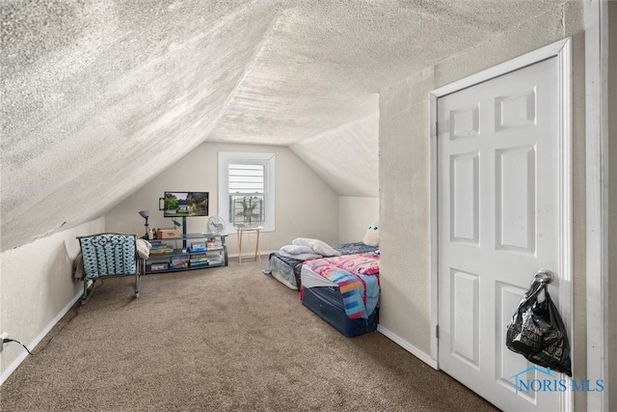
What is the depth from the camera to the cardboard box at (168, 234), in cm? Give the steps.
Edges: (156, 233), (181, 233)
True size across the line of sight ≈ 39.7 cm
Size in pixels = 181 - 156 = 25 px
Focal length ≈ 310 px
Depth = focal length × true size / size in pixels = 310 × 39.7 / 25 = 492.3 cm
